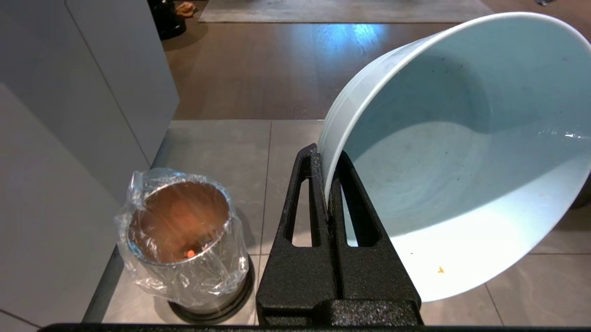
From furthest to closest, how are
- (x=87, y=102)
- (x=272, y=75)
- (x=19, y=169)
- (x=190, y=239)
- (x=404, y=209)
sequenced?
(x=272, y=75) → (x=190, y=239) → (x=87, y=102) → (x=19, y=169) → (x=404, y=209)

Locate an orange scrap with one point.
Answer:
(189,253)

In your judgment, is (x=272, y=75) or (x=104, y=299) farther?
(x=272, y=75)

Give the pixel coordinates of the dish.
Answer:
(462,152)

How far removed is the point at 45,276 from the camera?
54.0 cm

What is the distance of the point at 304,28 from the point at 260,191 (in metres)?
1.279

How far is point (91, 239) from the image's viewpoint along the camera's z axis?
26.00 inches

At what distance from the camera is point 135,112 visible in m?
0.835

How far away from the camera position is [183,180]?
641 millimetres

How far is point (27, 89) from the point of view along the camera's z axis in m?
0.498

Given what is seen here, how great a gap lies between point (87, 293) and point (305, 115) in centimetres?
93.7

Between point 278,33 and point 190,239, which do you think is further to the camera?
point 278,33

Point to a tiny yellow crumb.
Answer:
(441, 269)

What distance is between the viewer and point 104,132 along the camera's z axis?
70.2 cm

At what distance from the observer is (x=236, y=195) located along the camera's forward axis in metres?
0.976

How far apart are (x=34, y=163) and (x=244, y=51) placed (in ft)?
4.249

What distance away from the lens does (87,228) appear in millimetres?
650

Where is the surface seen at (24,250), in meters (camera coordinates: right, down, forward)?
(-0.454, 0.132, 0.497)

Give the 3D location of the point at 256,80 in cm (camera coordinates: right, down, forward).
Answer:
(-18.3, -43.5, 143.1)

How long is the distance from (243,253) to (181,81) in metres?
1.095
